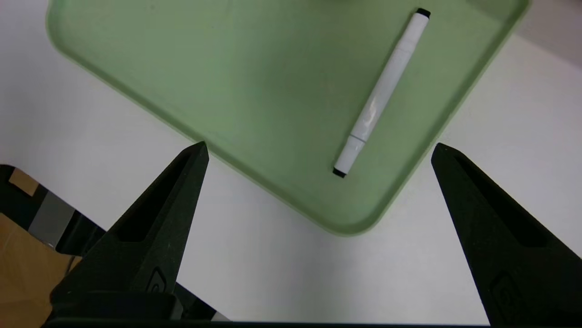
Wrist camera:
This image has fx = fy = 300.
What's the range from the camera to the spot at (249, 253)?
29.4 cm
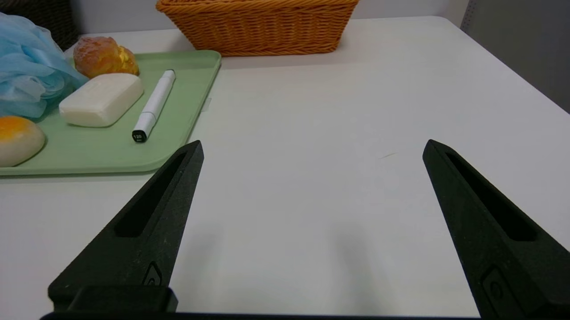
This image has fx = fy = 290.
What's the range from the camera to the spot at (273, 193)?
24.2 cm
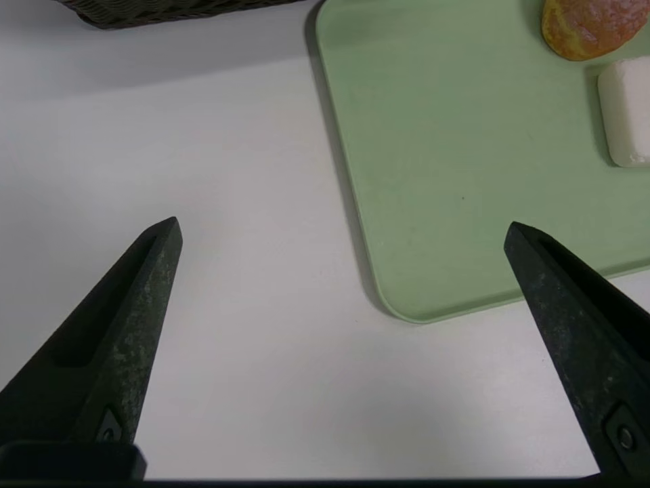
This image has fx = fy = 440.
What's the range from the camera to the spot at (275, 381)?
31.4 cm
